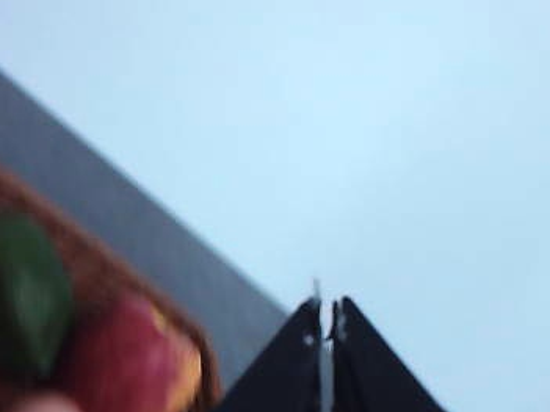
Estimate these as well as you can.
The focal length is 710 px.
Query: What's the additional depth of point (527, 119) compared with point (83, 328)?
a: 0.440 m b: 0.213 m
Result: a
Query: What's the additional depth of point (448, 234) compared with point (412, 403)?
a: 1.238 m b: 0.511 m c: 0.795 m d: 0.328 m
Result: c
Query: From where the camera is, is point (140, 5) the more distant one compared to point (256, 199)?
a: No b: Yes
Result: a
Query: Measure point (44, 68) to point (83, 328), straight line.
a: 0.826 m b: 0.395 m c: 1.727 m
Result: b
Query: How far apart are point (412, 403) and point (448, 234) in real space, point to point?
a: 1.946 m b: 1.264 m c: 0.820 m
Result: c
